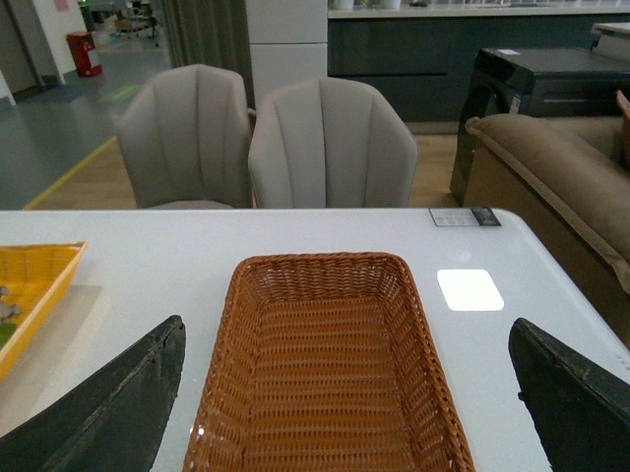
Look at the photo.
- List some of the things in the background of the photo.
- Two pale grey chairs, a red object, white and dark cabinets
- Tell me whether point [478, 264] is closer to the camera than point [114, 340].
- no
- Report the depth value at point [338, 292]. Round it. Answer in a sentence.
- Seen from the camera, point [338, 292] lies at a depth of 23 in.
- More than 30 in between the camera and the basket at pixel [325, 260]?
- no
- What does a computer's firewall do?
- It monitors network traffic and blocks connections that its rules don't allow.
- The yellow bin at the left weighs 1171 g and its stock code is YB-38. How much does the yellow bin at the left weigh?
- 1171 g
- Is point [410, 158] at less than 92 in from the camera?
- yes
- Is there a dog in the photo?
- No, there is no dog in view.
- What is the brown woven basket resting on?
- A white table
